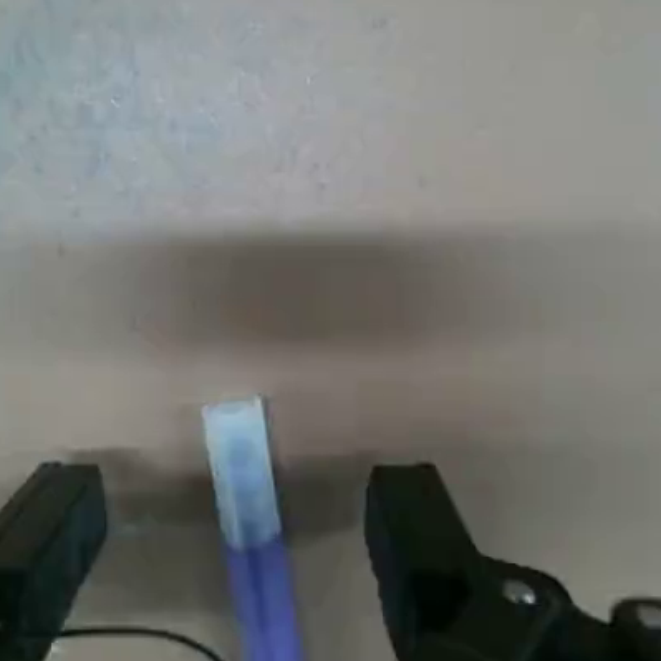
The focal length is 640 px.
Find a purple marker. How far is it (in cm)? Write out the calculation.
Location: (234, 424)
Edge pixels: (226, 541), (281, 532)
Size in pixels = sqrt((281 - 226)**2 + (541 - 532)**2) = 56 px
Real size ~ 1.5 cm
Depth = focal length * real size / size in pixels = 640 * 1.5 / 56 = 17.1 cm
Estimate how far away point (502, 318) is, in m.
0.16
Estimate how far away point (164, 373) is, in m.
0.17
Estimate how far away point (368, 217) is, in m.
0.16
